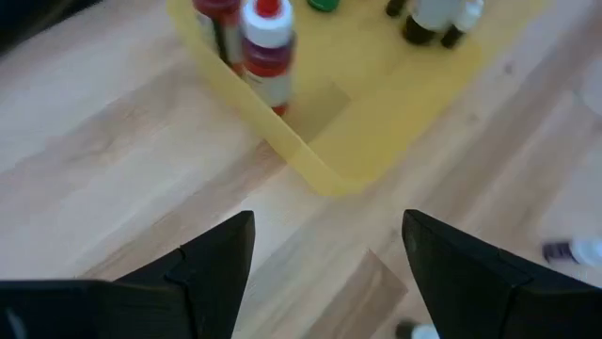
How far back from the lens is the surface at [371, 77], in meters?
0.278

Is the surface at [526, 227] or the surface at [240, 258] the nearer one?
surface at [240, 258]

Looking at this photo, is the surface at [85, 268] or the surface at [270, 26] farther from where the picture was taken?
surface at [85, 268]

